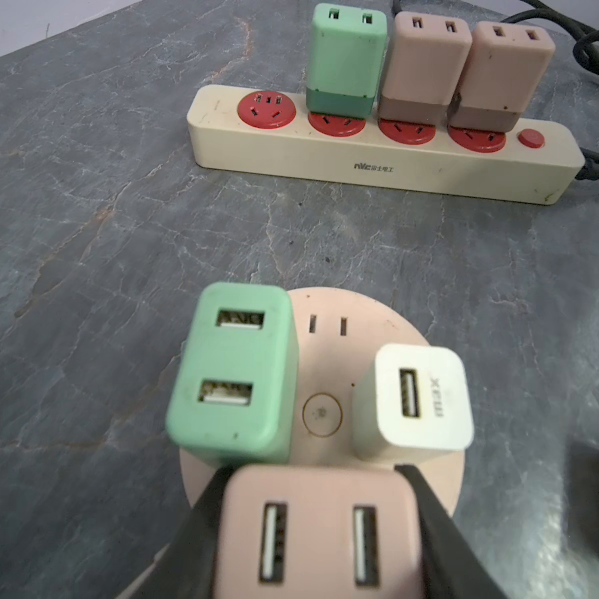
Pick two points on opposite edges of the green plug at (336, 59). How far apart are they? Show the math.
Real span ≈ 4.0 cm
Edges: (309, 56), (381, 66)
Span in the image = √((381 − 309)² + (66 − 56)²) = 73 px
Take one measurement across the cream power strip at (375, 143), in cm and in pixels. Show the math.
Real span ≈ 24.0 cm
Edges: (188, 123), (581, 167)
Span in the image = √((581 − 188)² + (167 − 123)²) = 395 px
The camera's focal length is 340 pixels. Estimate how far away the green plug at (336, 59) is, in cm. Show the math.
Depth = focal length × real span / span in the image = 340 × 4.0 / 73 = 18.6 cm
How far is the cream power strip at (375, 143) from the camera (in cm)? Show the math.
Depth = focal length × real span / span in the image = 340 × 24.0 / 395 = 20.7 cm
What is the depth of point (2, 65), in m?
0.276
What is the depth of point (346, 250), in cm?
19.7
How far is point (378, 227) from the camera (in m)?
0.207
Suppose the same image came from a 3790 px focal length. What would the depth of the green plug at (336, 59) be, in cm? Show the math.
Depth = focal length × real span / span in the image = 3790 × 4.0 / 73 = 207.7 cm
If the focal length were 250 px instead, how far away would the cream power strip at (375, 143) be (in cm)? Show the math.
Depth = focal length × real span / span in the image = 250 × 24.0 / 395 = 15.2 cm
